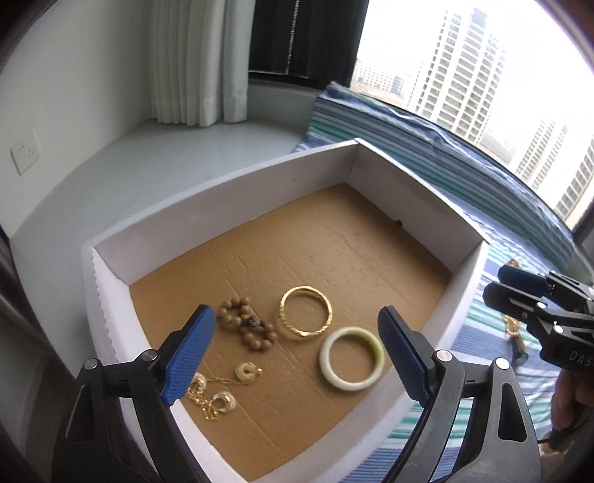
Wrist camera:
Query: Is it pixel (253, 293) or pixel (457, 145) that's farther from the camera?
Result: pixel (457, 145)
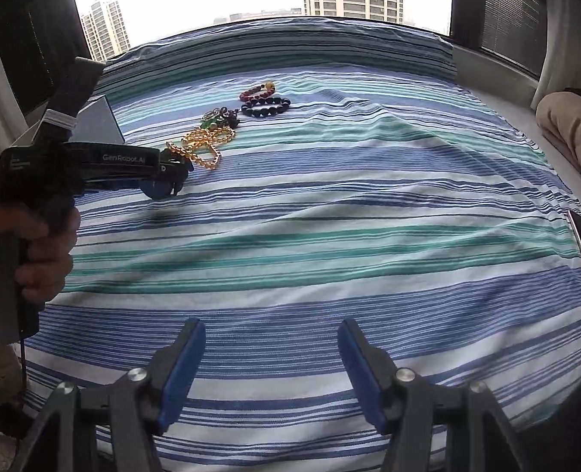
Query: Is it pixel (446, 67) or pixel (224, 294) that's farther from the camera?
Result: pixel (446, 67)
